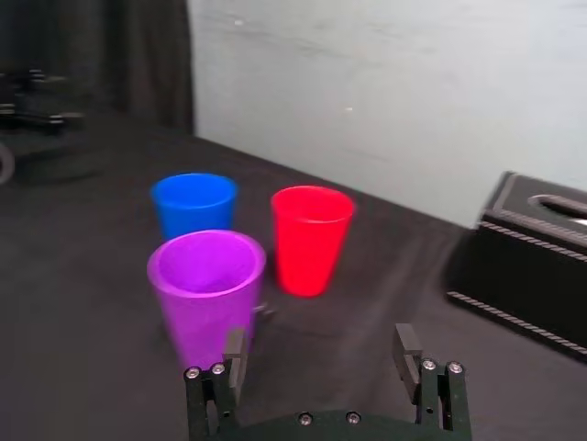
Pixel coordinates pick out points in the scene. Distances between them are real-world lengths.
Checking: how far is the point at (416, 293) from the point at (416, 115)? 49.2 centimeters
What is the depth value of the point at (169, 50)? 89.5 centimeters
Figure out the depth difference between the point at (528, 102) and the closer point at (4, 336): 36.7 centimeters
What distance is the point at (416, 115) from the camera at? 72.0 centimeters
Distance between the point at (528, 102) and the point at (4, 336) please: 76.4 centimeters
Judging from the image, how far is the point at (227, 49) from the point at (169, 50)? 14.8 centimeters
